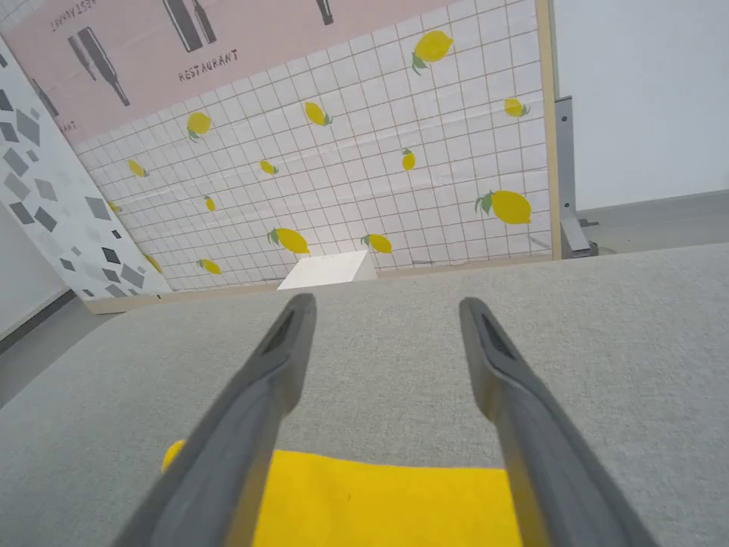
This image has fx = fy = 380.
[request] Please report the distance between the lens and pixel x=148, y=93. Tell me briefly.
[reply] The estimated depth of pixel x=148, y=93 from the camera is 934 mm.
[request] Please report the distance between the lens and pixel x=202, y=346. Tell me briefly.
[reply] The estimated depth of pixel x=202, y=346 from the camera is 439 mm.
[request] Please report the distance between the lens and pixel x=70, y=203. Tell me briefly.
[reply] The estimated depth of pixel x=70, y=203 from the camera is 1260 mm.
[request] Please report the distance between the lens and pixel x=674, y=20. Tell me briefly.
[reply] The estimated depth of pixel x=674, y=20 from the camera is 701 mm.
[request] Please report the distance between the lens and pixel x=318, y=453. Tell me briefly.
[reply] The estimated depth of pixel x=318, y=453 from the camera is 261 mm.
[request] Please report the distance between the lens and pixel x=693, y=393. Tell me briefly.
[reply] The estimated depth of pixel x=693, y=393 from the camera is 216 mm.
